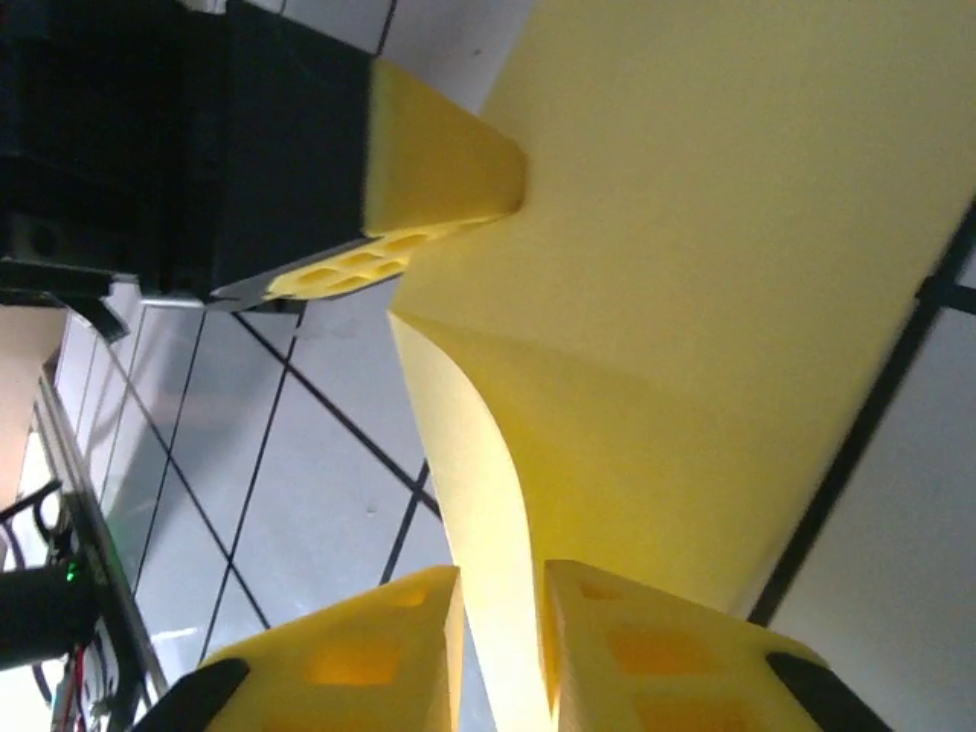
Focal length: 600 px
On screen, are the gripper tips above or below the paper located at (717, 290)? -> Below
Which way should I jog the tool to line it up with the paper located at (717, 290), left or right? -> Right
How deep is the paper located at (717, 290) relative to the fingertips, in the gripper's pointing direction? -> 5.3 centimeters
